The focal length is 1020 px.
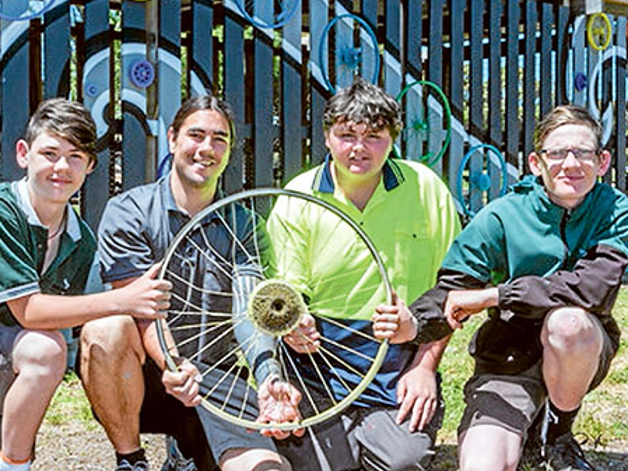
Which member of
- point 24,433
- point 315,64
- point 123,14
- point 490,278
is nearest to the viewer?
point 24,433

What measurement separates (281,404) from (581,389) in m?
1.11

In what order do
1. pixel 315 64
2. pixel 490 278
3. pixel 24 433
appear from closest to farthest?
pixel 24 433 < pixel 490 278 < pixel 315 64

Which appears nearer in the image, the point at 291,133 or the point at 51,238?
the point at 51,238

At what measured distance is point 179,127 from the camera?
3629 millimetres

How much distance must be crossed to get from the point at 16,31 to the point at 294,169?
2.49 meters

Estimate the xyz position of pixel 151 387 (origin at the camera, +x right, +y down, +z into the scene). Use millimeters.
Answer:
(-580, 545, 3643)

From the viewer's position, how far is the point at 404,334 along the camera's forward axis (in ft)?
11.8

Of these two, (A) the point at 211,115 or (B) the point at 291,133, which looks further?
(B) the point at 291,133

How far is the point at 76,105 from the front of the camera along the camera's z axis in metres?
3.46

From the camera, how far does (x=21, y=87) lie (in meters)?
5.94

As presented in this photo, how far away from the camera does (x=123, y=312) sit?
326 centimetres

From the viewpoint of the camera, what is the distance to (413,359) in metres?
3.94

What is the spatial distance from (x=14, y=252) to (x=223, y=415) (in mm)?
858

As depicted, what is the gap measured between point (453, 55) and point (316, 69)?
1.72m

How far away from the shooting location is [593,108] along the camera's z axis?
1042 cm

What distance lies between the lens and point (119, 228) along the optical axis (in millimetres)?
3560

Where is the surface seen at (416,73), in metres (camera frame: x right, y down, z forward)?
(0.84, -1.34, 8.50)

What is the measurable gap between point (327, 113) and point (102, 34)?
9.68ft

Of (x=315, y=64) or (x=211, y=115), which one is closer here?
(x=211, y=115)

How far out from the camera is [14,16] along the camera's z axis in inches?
229

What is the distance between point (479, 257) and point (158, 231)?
1172 millimetres

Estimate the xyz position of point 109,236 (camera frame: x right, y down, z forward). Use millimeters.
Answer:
(-718, 5, 3568)
